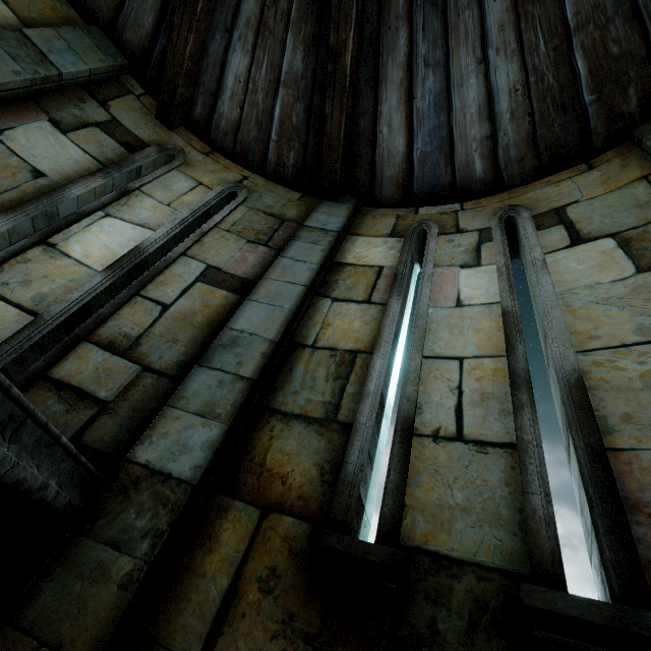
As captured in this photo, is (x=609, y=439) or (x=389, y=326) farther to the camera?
(x=389, y=326)

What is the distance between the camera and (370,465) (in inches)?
81.1

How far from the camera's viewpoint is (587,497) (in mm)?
1465

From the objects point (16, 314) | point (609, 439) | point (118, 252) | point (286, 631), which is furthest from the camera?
point (118, 252)

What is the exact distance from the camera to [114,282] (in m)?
2.90

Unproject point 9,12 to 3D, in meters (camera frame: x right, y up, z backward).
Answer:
(-3.34, 3.31, -3.44)

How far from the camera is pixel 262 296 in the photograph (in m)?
2.94

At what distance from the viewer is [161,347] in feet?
8.47

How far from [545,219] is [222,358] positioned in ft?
10.7

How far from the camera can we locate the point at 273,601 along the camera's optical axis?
4.92 feet

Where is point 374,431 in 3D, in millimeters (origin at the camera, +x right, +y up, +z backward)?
(323, -695, -2129)

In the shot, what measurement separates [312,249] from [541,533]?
2.93 metres

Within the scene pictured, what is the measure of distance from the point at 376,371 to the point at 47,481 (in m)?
1.87

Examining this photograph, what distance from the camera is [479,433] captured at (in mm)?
1858

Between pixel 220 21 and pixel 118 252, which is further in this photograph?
pixel 220 21

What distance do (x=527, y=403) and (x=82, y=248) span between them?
3712 mm

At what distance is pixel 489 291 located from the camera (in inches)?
107

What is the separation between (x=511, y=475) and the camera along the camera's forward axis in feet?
5.39

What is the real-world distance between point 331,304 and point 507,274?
1537mm

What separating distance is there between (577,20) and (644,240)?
2146 mm

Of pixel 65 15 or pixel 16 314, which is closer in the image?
pixel 16 314

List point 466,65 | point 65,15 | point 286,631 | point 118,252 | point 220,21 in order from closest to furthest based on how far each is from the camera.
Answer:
point 286,631 → point 118,252 → point 466,65 → point 220,21 → point 65,15

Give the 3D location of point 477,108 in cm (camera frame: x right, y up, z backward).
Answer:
(163, 232, -348)
